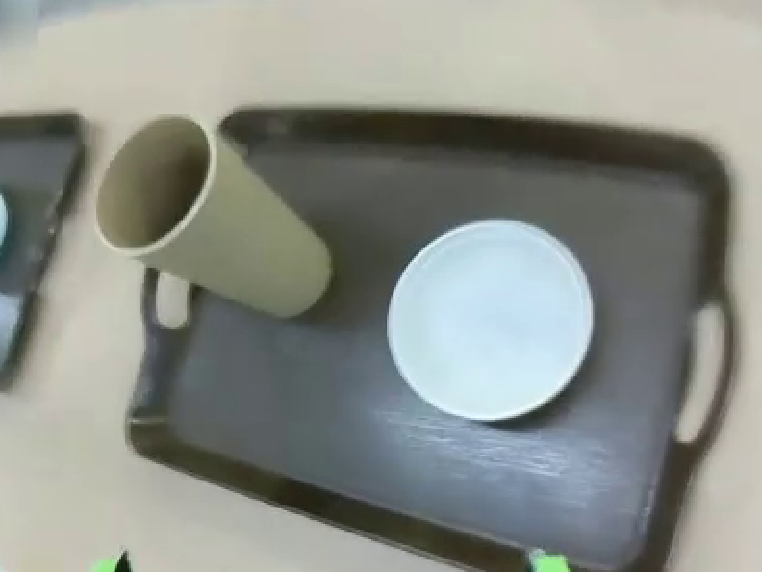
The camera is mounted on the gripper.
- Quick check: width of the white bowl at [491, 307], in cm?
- About 12.7 centimeters.
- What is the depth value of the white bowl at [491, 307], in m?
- About 0.419 meters.
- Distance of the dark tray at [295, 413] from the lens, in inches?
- About 20.3 inches.
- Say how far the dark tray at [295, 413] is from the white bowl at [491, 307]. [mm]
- About 169 millimeters.
